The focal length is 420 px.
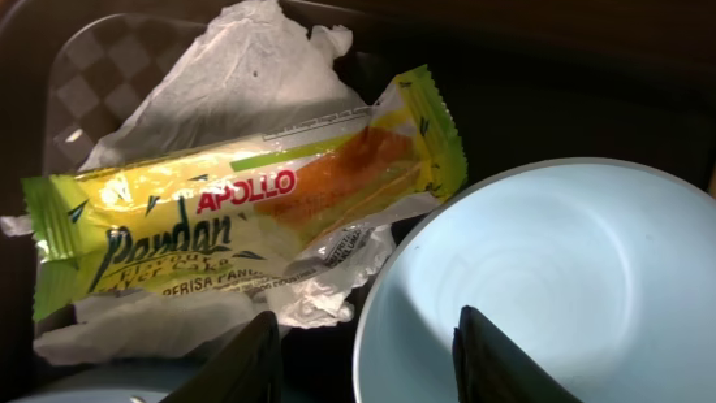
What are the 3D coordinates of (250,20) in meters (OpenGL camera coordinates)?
(-0.034, 0.058, -0.134)

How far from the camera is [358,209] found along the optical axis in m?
0.131

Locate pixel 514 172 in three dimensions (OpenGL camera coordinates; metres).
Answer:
(0.040, 0.008, -0.107)

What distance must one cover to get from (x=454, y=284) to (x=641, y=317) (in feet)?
0.231

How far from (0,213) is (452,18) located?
7.09 inches

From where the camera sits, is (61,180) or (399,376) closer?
(61,180)

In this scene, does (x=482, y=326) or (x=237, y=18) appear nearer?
(x=482, y=326)

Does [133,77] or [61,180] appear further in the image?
[133,77]

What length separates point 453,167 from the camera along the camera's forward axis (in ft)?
0.429

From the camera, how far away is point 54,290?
0.127 meters

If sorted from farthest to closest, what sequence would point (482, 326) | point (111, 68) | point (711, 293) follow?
1. point (111, 68)
2. point (711, 293)
3. point (482, 326)

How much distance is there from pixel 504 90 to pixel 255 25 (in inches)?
3.50

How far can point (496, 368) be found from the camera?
71 millimetres

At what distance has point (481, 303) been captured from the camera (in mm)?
167

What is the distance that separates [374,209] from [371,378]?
0.050 meters

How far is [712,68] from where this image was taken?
150mm

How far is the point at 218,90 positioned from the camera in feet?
0.471

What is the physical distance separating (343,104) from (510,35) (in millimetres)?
66

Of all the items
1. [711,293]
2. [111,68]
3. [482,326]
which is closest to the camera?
[482,326]

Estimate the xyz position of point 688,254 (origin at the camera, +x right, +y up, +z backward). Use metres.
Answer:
(0.102, -0.016, -0.129)

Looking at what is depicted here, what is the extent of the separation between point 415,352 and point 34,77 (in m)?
0.176

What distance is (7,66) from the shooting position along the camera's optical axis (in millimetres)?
148

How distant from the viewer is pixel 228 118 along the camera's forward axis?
14.6cm
